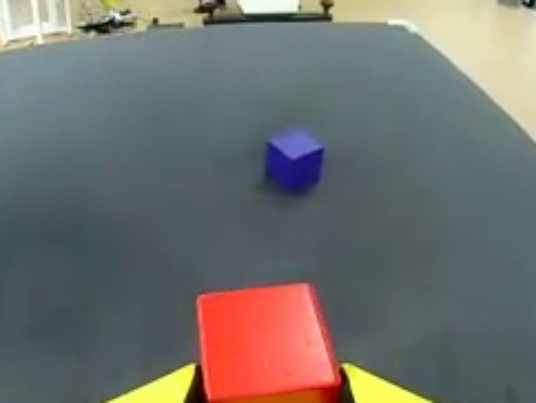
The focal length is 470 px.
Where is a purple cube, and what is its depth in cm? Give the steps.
Location: (295, 151)
Edges: (294, 129), (294, 191)
Size in pixels = 191 - 129 = 62 px
True size: about 4.5 cm
Depth = focal length * true size / size in pixels = 470 * 4.5 / 62 = 34.1 cm
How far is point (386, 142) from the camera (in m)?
0.395
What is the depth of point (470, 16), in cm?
319.8
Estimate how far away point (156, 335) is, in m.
0.241
